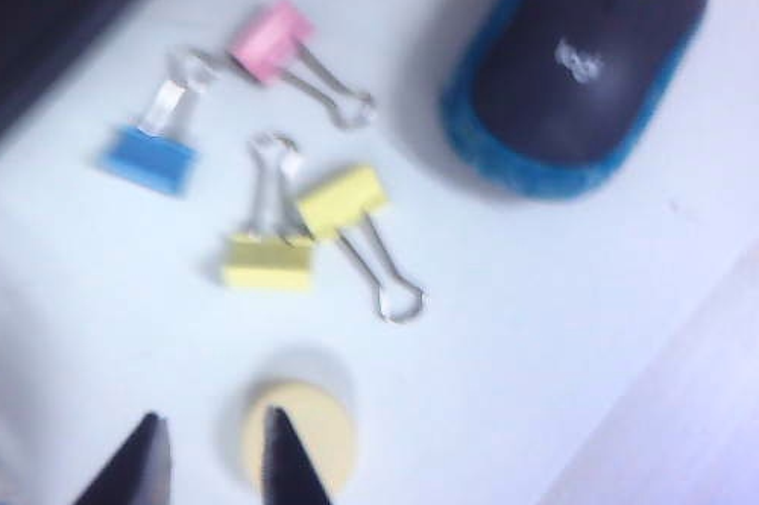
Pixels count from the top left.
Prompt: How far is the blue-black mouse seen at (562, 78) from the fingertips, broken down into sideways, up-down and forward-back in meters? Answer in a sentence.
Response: I'd say 0.08 m to the right, 0.01 m up and 0.11 m forward.

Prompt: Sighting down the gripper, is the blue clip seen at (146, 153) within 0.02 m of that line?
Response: no

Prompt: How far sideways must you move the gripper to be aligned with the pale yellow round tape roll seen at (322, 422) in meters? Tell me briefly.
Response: From here, 0.02 m to the right.

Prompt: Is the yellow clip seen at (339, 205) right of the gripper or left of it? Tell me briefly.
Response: Hmm, right.

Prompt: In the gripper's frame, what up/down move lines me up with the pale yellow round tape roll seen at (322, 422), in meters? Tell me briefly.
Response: It's 0.08 m down in the gripper's frame.

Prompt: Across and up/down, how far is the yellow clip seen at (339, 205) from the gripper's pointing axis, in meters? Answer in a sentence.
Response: It's 0.02 m to the right and 0.04 m down in the gripper's frame.

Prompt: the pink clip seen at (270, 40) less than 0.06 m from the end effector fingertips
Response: no

